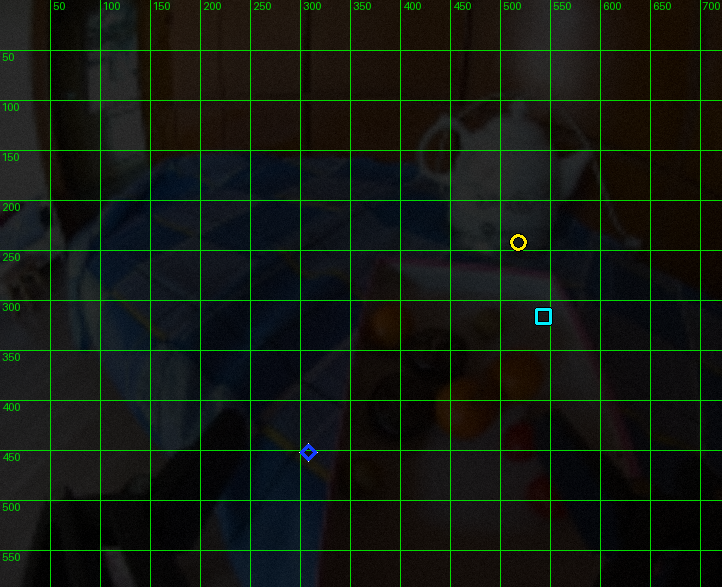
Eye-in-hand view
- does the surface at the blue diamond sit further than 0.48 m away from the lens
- no
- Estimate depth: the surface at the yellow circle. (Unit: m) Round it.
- 0.39 m
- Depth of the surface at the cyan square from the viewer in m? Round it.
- 0.30 m
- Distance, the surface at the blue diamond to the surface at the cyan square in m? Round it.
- 0.25 m
